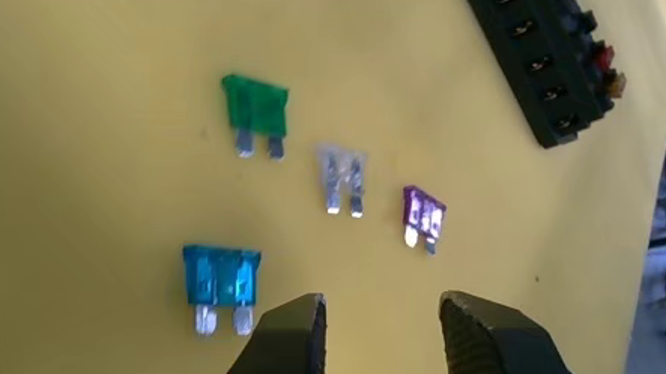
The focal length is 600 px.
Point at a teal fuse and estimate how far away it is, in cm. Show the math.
Pixel: (218, 274)
Edge pixels: (214, 331), (222, 248)
Size in the image = sqrt((222 - 214)**2 + (331 - 248)**2) = 83 px
Actual size ~ 1.8 cm
Depth = focal length * actual size / size in the image = 600 * 1.8 / 83 = 13.0 cm
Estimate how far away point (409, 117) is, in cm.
20.2
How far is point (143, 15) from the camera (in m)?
0.134
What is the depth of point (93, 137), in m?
0.119
